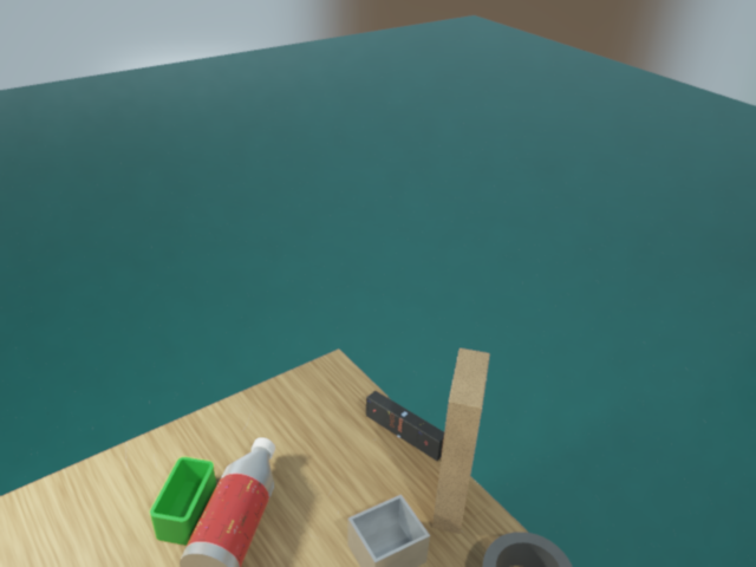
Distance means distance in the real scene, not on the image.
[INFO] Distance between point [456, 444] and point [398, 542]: 6.7 in
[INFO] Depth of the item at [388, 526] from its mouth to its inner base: 2.0 in
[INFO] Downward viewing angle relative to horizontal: 35 deg
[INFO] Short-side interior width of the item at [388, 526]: 2.4 in
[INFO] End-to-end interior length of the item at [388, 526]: 2.7 in
